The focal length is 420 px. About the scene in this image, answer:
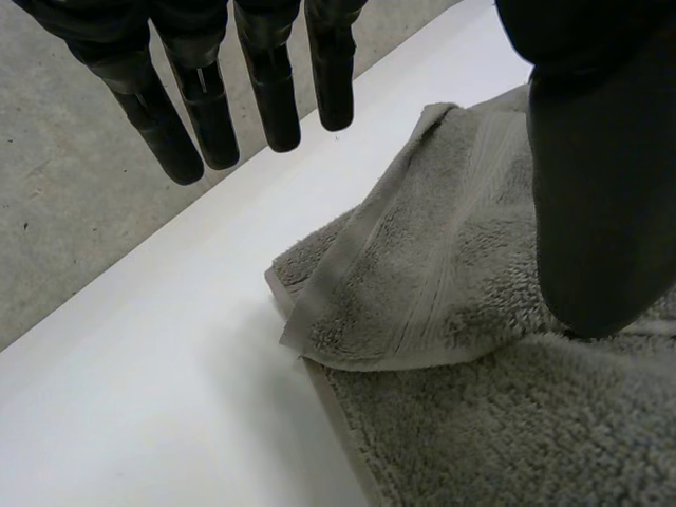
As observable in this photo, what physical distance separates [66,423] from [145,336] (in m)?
0.080

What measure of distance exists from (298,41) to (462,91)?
0.348 metres

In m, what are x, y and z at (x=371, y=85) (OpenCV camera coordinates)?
(0.050, -0.264, 0.635)

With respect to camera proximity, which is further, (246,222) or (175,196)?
(175,196)

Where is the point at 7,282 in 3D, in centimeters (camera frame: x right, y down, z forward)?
(-39.5, 3.1, 49.0)

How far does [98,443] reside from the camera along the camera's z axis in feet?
0.850

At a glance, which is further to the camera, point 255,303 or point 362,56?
point 362,56

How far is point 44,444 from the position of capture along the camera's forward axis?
0.287 meters

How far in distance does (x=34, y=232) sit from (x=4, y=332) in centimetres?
12.5

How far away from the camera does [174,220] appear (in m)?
0.576

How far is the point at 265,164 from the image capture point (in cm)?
57.8

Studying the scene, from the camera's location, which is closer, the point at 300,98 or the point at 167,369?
the point at 167,369

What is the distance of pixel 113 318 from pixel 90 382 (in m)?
0.092

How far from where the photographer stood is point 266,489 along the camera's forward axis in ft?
0.579

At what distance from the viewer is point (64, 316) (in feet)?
1.578

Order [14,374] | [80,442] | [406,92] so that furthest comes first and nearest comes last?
[406,92] > [14,374] > [80,442]

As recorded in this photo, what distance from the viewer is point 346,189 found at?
14.84 inches

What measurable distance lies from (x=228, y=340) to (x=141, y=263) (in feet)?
0.902

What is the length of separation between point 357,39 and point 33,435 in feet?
2.337

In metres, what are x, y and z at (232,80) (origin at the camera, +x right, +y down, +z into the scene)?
(-0.156, -0.260, 0.608)

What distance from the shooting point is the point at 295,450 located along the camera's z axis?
0.608ft

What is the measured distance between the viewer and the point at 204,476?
0.653ft

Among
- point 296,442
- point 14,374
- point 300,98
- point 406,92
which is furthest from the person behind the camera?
point 300,98
